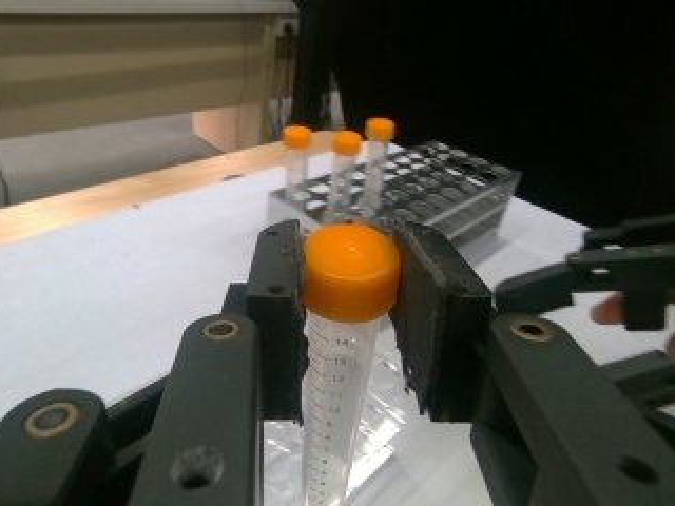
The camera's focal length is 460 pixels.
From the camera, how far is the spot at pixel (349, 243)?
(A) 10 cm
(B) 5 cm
A

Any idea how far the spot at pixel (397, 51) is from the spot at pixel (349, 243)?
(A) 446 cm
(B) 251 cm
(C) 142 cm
C

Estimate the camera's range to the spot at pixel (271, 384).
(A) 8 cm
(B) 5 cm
A

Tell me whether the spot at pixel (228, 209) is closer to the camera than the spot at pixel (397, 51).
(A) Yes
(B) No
A

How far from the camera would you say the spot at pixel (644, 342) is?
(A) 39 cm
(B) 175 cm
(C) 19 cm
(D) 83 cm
A

